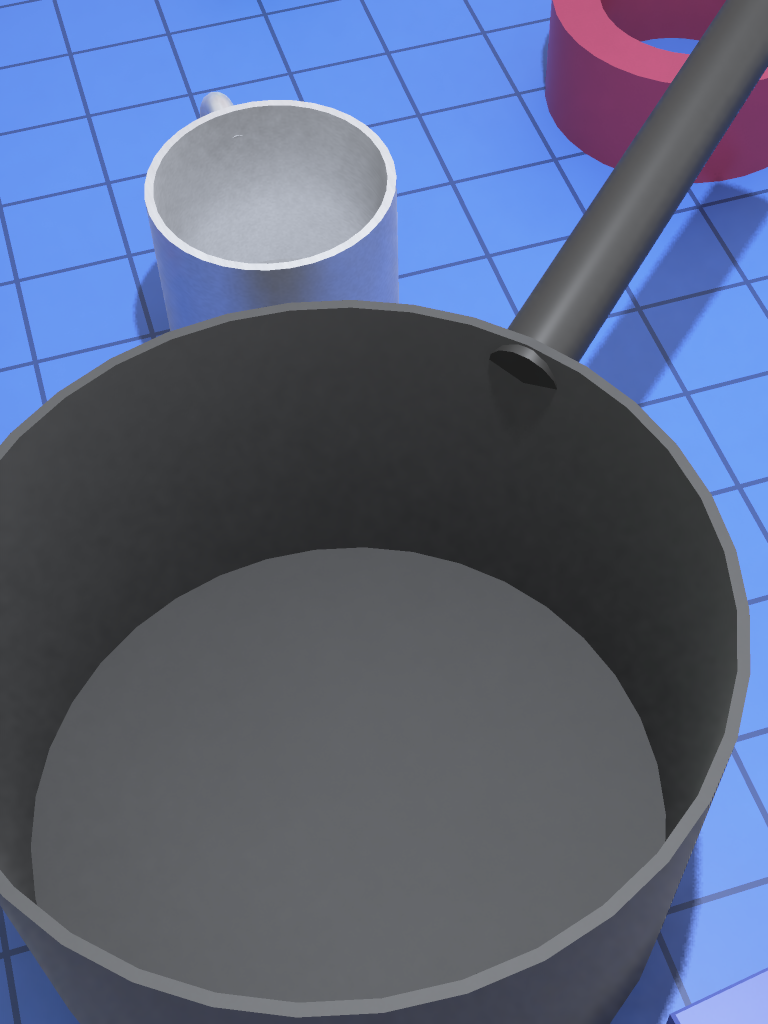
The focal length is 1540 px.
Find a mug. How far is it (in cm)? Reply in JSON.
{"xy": [271, 210], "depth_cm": 57.5}
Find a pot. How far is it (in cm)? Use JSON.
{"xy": [372, 647], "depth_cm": 49.0}
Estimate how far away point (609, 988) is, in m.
0.378
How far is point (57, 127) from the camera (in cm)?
65.1
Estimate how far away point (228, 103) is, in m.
0.551
